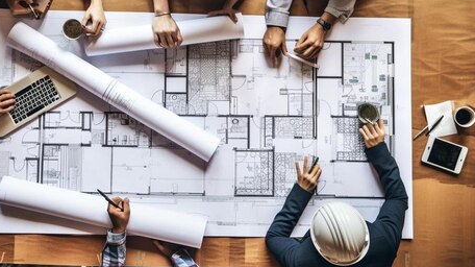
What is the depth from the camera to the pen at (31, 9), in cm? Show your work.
Edges: (19, 0), (39, 18)
True size parallel to the image plane: about 8.9 cm
Size in pixels = sqrt((39 - 19)^2 + (18 - 0)^2) = 27 px
Focal length: about 450 px
Distance from the camera = focal length * true size / size in pixels = 450 * 8.9 / 27 = 148.3 cm
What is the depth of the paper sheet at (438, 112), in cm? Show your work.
Edges: (437, 103), (444, 136)
True size parallel to the image plane: about 11.5 cm
Size in pixels = sqrt((444 - 437)^2 + (136 - 103)^2) = 34 px
Distance from the camera = focal length * true size / size in pixels = 450 * 11.5 / 34 = 152.2 cm
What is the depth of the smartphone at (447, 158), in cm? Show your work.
Edges: (424, 148), (464, 162)
True size parallel to the image plane: about 14.2 cm
Size in pixels = sqrt((464 - 424)^2 + (162 - 148)^2) = 42 px
Distance from the camera = focal length * true size / size in pixels = 450 * 14.2 / 42 = 152.1 cm
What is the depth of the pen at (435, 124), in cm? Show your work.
Edges: (427, 132), (444, 115)
True size parallel to the image plane: about 8.0 cm
Size in pixels = sqrt((444 - 427)^2 + (132 - 115)^2) = 24 px
Distance from the camera = focal length * true size / size in pixels = 450 * 8.0 / 24 = 150.0 cm
